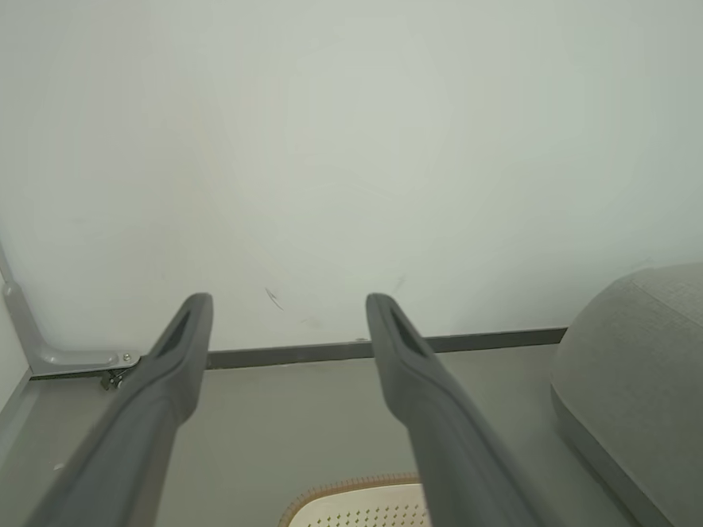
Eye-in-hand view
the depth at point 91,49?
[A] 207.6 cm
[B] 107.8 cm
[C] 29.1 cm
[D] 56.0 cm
D
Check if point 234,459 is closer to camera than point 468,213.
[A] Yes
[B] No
A
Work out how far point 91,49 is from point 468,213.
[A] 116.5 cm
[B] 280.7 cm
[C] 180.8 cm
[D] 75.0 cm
D
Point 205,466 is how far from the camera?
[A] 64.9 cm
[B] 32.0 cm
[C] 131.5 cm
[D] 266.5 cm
A
